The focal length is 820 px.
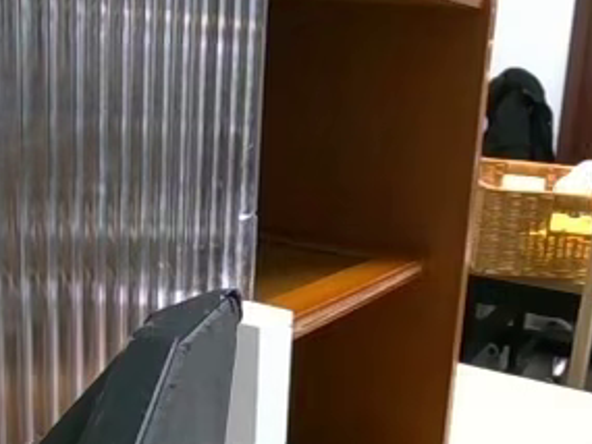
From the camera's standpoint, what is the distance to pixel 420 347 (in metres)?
0.533

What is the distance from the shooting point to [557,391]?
31.80 inches

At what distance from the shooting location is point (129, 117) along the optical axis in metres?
0.248

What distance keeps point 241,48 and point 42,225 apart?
9.5cm

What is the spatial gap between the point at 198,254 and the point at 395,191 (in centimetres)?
26.6

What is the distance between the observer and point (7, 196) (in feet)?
0.712

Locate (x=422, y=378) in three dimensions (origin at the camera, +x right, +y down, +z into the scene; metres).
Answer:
(0.084, 0.104, 0.536)

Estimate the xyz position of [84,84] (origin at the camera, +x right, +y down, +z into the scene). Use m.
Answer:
(-0.055, -0.036, 0.233)

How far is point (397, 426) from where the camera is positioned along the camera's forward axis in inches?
21.57

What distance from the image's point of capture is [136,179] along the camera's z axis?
10.00 inches

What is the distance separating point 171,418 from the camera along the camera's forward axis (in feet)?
0.275

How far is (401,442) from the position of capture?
548 millimetres

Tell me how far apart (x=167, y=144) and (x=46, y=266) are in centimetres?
5.4

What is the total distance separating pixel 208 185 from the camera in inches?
11.07

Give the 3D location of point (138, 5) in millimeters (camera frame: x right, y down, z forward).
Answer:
(-43, -61, 246)
